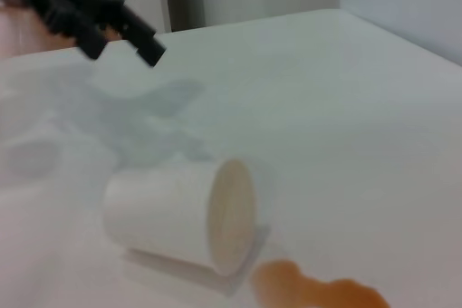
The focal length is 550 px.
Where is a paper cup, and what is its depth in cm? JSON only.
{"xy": [190, 212], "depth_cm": 31.4}
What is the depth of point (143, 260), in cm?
36.0
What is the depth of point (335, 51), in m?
0.689
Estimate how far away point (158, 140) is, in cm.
50.1
